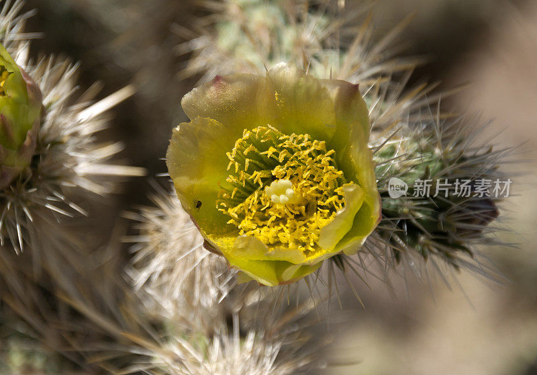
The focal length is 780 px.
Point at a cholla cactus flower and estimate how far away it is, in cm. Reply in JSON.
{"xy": [277, 171], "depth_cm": 17.4}
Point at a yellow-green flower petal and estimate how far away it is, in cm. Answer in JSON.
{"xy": [201, 170], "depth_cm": 17.0}
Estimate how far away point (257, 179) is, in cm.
17.5
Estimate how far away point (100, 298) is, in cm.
23.3
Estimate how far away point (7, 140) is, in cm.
17.5
